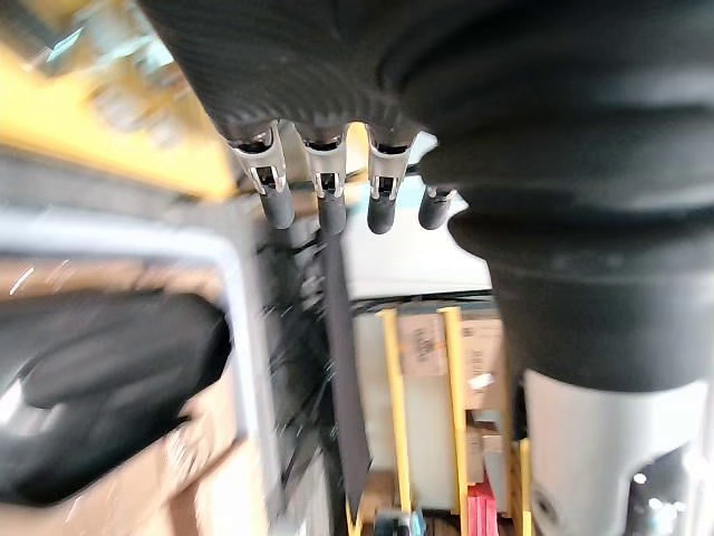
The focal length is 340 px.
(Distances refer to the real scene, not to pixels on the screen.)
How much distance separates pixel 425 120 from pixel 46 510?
0.35 meters

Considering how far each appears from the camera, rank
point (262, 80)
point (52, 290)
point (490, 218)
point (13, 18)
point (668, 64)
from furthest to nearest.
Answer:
point (13, 18)
point (52, 290)
point (262, 80)
point (490, 218)
point (668, 64)

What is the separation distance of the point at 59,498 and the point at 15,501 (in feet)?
0.12

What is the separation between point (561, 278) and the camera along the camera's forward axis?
0.05 metres

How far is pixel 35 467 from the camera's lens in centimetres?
22.8

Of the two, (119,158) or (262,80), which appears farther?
(119,158)

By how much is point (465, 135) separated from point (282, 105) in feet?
0.19

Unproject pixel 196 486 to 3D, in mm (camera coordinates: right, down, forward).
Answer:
(-203, 251, 406)

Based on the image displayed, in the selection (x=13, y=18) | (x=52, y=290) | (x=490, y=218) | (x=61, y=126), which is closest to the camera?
(x=490, y=218)

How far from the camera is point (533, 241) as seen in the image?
51 mm

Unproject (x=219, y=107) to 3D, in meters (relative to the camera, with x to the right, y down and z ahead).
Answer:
(-0.041, -0.048, 0.096)

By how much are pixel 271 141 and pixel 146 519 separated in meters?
0.40

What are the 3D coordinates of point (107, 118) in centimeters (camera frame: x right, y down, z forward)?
(-48.1, -29.6, 63.1)

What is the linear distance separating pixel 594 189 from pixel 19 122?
732 millimetres

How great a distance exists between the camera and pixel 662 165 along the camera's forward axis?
0.04 metres

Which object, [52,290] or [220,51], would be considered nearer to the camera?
[220,51]

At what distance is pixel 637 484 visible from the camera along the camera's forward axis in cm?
5.2

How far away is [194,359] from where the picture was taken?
0.41 meters

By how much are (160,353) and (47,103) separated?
49.0 cm

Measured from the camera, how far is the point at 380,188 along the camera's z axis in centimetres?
14.3

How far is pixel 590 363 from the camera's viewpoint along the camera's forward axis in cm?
5.2

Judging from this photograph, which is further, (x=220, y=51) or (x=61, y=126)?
(x=61, y=126)

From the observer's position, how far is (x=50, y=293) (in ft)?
0.81
